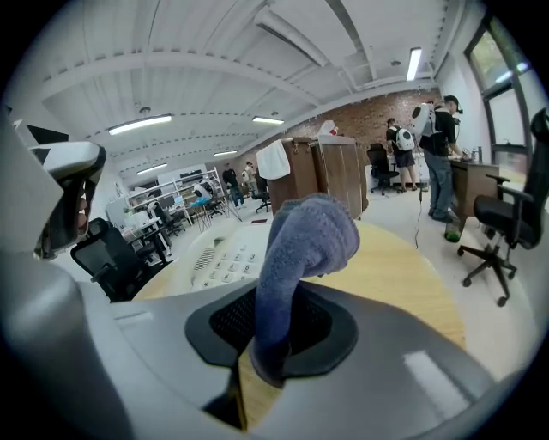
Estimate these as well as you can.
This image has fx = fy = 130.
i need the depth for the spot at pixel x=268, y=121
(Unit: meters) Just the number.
3.30
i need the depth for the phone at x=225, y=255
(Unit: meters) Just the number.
0.20
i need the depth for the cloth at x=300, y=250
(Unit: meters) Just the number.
0.07
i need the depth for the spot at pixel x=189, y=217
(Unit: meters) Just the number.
4.26
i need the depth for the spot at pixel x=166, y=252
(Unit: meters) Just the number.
2.21
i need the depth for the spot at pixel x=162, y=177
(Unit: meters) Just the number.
3.83
